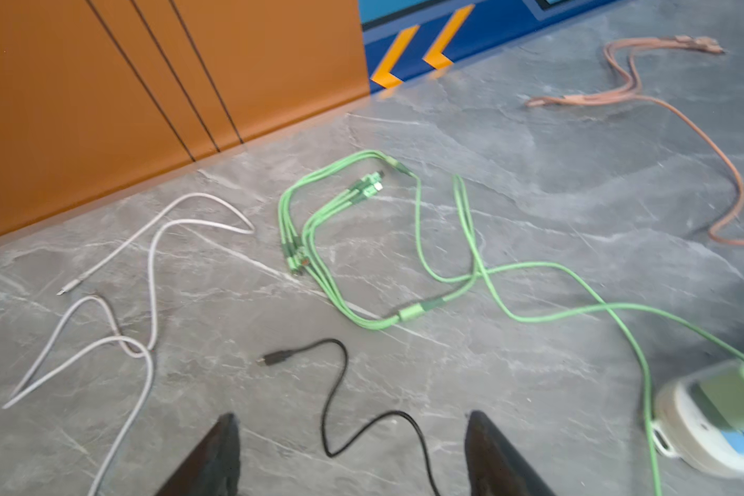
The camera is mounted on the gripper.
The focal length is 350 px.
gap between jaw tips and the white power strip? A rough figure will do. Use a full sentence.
The gap between the jaw tips and the white power strip is about 10 inches.

